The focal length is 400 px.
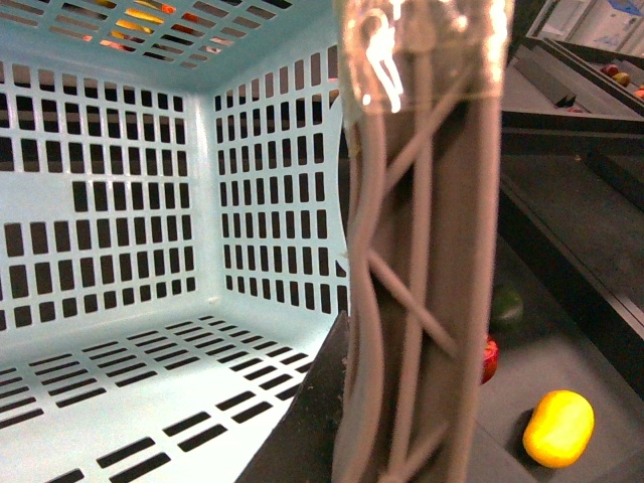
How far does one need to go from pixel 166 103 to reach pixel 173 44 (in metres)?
0.07

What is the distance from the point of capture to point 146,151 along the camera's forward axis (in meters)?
0.33

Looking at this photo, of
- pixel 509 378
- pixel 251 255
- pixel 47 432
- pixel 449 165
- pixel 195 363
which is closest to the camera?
pixel 449 165

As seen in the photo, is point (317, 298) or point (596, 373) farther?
point (596, 373)

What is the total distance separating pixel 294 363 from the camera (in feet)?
0.86

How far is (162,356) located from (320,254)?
0.13 meters

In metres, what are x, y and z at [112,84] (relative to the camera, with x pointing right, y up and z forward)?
(-0.148, 0.115, 0.281)

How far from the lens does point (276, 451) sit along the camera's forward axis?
0.06 metres

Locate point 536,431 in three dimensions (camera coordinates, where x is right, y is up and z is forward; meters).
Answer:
(0.269, -0.231, 0.498)

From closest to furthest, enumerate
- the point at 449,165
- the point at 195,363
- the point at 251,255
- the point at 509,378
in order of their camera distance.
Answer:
the point at 449,165, the point at 195,363, the point at 251,255, the point at 509,378

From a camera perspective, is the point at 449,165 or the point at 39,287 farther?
the point at 39,287

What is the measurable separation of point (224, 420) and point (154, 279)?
0.497ft

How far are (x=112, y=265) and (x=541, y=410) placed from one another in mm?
541

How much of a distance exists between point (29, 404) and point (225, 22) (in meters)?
0.25

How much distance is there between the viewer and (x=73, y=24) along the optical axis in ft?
0.80

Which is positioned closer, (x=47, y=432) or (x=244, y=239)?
(x=47, y=432)

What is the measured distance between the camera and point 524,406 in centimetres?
57.0

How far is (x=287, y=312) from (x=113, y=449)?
0.15 meters

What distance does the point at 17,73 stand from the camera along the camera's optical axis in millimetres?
269

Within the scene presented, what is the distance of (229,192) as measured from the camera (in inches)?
12.86

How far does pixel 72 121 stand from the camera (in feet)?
0.99

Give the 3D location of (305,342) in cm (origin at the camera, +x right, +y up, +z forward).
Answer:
(-1.2, -6.9, 28.9)

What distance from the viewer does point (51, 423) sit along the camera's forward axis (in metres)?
0.20
